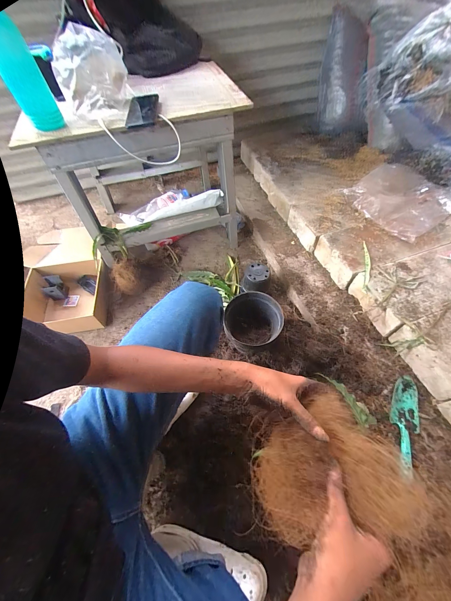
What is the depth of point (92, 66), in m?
0.472
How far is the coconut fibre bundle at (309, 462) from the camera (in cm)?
31.7
